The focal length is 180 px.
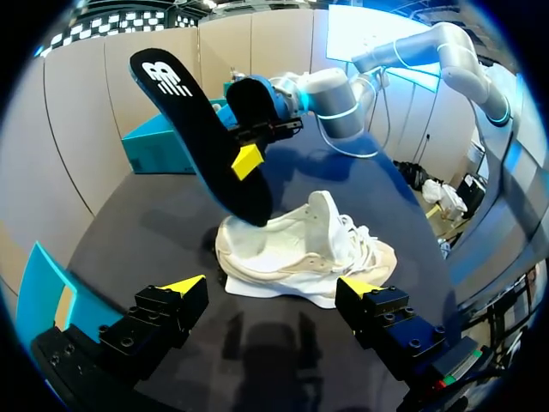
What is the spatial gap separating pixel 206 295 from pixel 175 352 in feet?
0.682

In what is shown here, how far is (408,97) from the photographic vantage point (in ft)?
4.425

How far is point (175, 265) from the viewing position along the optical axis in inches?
11.25

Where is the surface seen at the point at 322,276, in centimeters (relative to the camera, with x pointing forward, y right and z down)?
(21.3, 6.4, 8.4)

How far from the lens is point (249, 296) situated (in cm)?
25.8

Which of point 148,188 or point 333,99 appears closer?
point 333,99

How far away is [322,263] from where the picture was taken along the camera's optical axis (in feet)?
0.634

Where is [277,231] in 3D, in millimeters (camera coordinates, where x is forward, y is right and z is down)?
(260, 7, 30)

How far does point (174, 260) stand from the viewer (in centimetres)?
29.3

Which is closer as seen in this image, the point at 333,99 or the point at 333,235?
the point at 333,235

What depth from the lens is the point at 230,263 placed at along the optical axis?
0.208m

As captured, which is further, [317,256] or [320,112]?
[320,112]

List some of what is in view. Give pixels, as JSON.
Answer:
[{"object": "shoe", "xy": [300, 252]}]

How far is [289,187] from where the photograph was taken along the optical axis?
1.459 feet

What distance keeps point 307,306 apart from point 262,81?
0.337m

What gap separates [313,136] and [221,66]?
7.135ft

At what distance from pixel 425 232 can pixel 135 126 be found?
2497mm

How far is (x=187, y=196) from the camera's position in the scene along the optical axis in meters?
0.416
